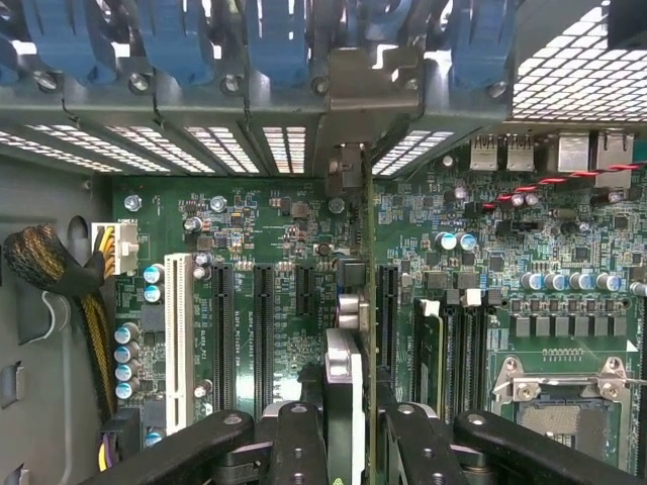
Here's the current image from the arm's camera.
> Estimate depth: the spot at (420, 304).
Around 199 millimeters.
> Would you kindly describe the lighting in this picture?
The inside of the case is lit well enough to see its parts, with bright light coming through the vents.
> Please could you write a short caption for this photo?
Gripper working inside a computer case
> Give me the depth of the spot at (385, 77).
It's roughly 92 millimeters from the lens.
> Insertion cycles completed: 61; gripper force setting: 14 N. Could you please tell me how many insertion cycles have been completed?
61 insertion cycles
> camera to the motherboard seen at (282, 241) distance pls
I'd say 204 millimeters.
> Could you tell me how far apart the spot at (420, 304) and the motherboard seen at (282, 241) really are?
approx 76 millimeters
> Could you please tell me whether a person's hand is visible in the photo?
No, none is visible.
